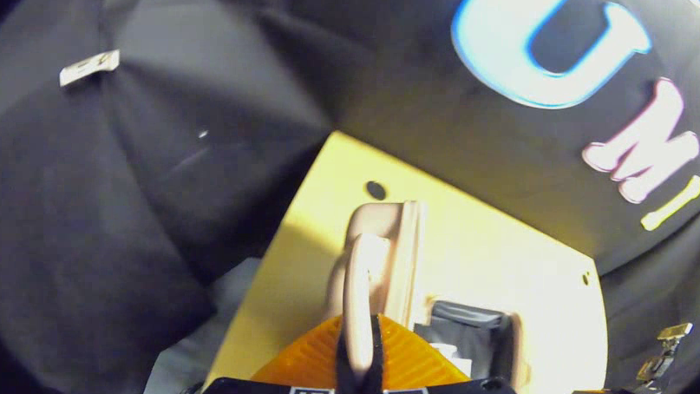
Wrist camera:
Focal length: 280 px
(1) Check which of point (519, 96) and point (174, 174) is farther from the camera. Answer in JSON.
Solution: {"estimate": "point (174, 174)"}
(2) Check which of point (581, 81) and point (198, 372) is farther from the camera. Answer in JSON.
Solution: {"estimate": "point (198, 372)"}
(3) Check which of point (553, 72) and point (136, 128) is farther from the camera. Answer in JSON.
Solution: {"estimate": "point (136, 128)"}
